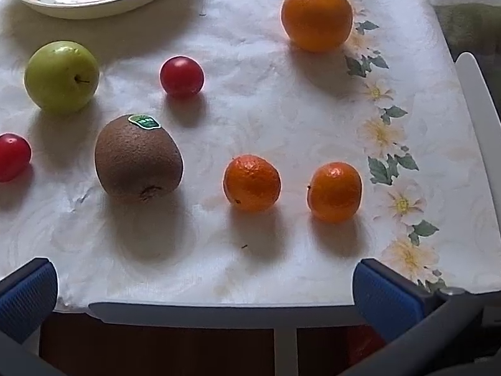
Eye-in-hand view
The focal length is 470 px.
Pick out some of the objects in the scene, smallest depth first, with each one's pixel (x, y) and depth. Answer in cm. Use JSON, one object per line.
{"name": "orange fruit", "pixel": [335, 190], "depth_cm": 26.2}
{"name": "brown kiwi", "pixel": [137, 159], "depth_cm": 26.5}
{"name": "orange fruit", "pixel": [251, 183], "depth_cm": 26.7}
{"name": "green apple", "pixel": [61, 77], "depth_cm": 29.7}

